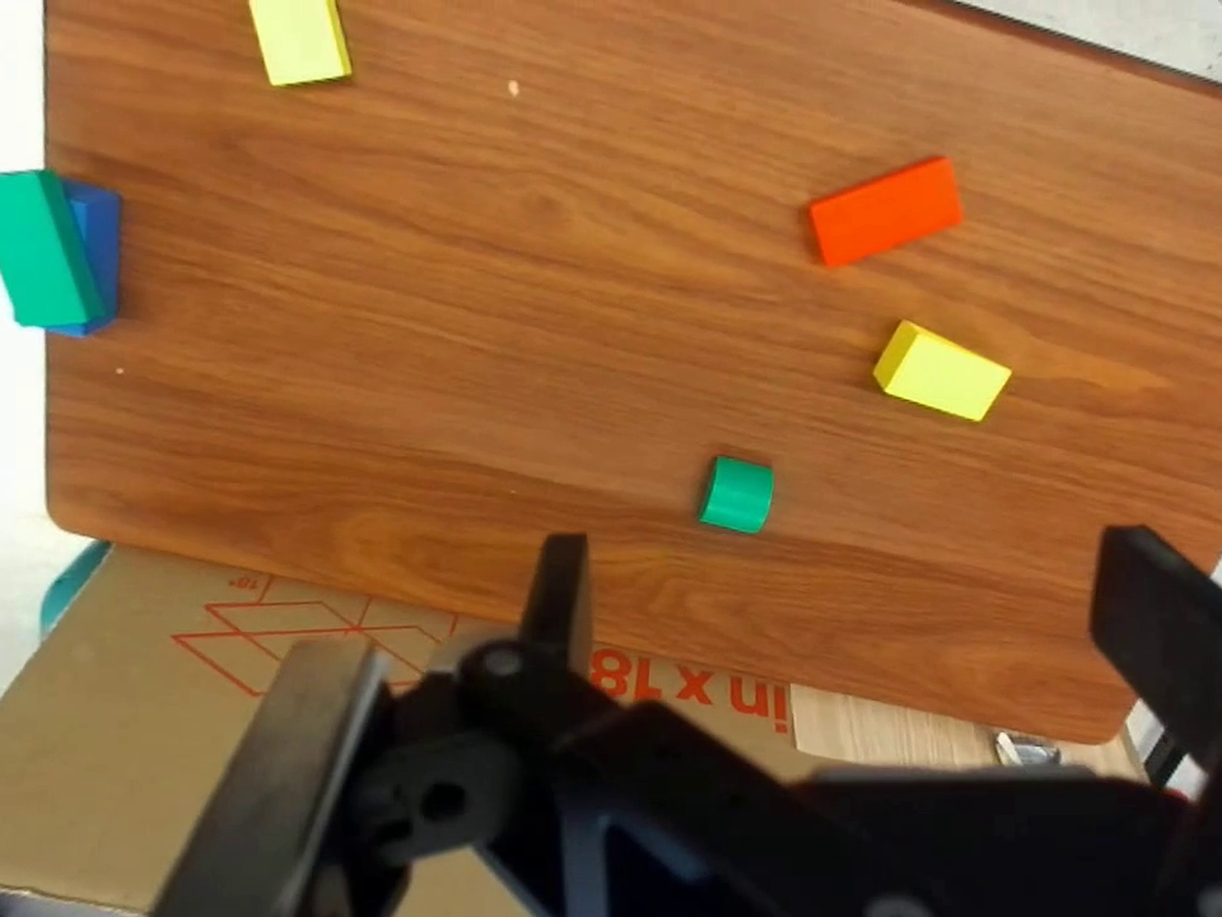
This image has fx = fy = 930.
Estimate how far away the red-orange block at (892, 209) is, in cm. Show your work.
Real size ≈ 6.2 cm
Opposite edges: (817, 237), (956, 187)
Size in the image = √((956 − 817)² + (237 − 187)²) = 148 px
Depth = focal length × real size / size in the image = 930 × 6.2 / 148 = 39.0 cm
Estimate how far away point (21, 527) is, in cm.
141.0
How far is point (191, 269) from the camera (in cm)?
42.3
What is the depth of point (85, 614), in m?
0.46
